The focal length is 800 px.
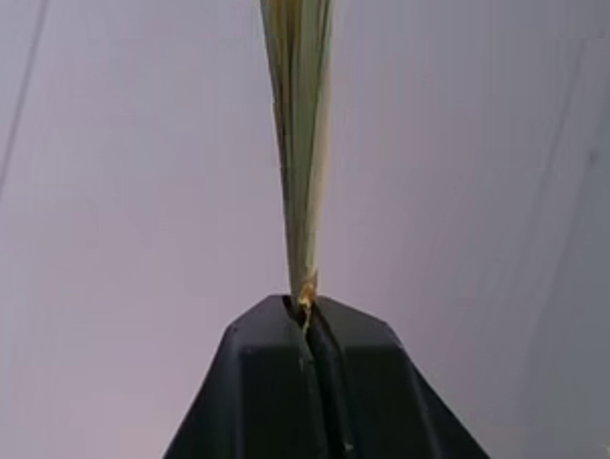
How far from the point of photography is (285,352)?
0.075 meters

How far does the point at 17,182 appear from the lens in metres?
0.659

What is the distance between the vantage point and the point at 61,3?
0.648 meters

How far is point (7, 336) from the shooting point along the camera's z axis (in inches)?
26.95

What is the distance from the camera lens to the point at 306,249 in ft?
0.334

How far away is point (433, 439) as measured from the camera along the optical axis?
0.069 m

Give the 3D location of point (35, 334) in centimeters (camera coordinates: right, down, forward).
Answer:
(-24.8, 9.6, 70.9)

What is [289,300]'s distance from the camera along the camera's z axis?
98 millimetres

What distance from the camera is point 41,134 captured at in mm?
666

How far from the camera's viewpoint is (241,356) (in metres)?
0.074
